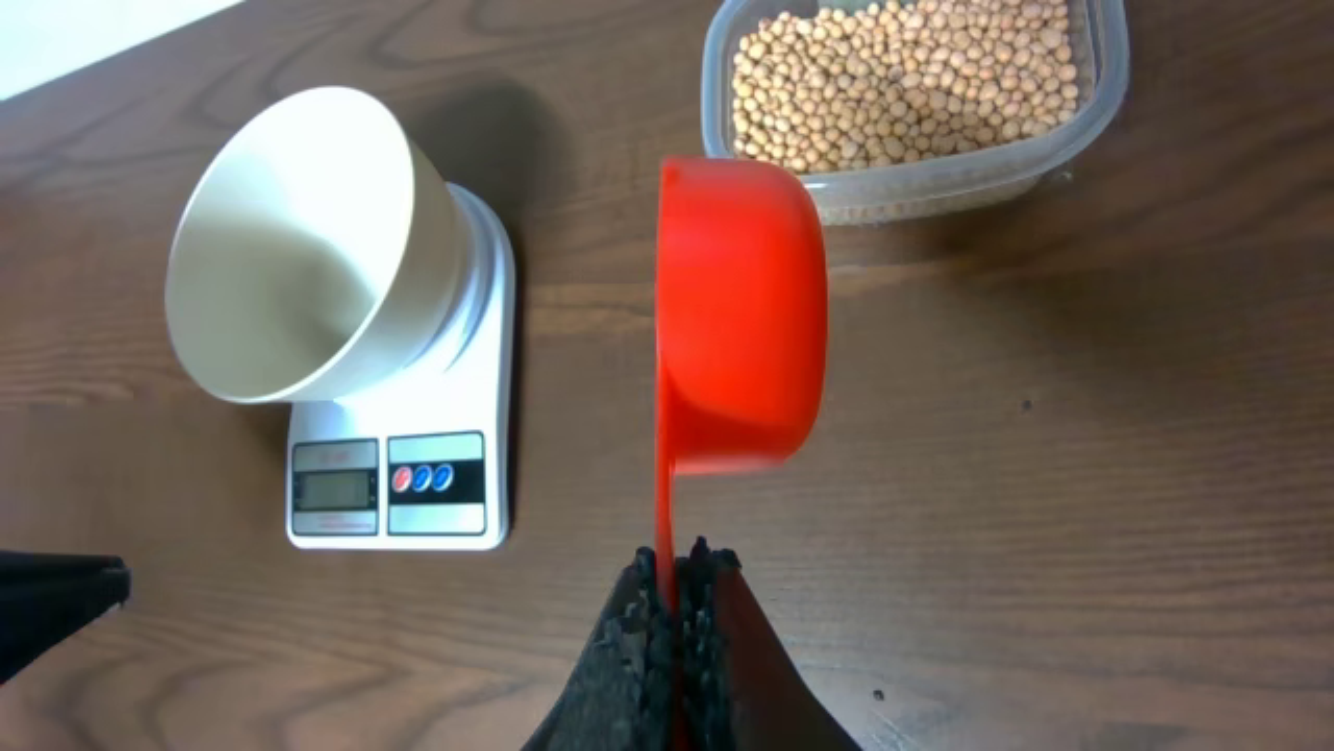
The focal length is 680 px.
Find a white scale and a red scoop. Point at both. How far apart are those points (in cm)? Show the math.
White scale: at (397, 447), depth: about 37.9 cm
Red scoop: at (743, 291), depth: about 9.8 cm
Gap across the image: about 16.9 cm
Depth gap = 37.9 - 9.8 = 28.1 cm
Straight-line distance = sqrt(gap across the image^2 + depth gap^2) = sqrt(16.9^2 + 28.1^2) = 32.8 cm
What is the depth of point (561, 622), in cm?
34.1
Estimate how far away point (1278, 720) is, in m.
0.235
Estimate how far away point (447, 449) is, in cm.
36.6
